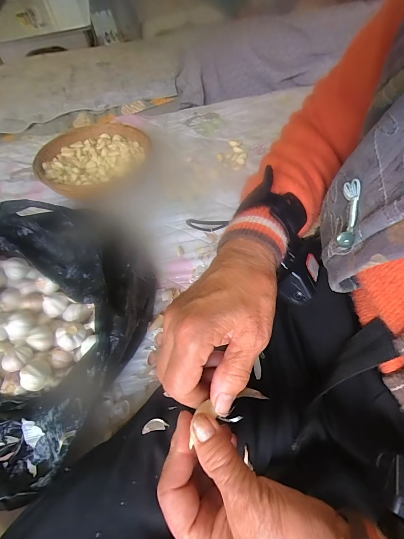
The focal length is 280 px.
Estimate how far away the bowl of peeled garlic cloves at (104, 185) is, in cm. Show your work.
Edge pixels: (49, 188), (138, 128)
True span ~ 24.4 cm
Span in pixels = sqrt((138 - 49)**2 + (188 - 128)**2) = 107 px
Depth = focal length * true span / span in pixels = 280 * 24.4 / 107 = 63.9 cm
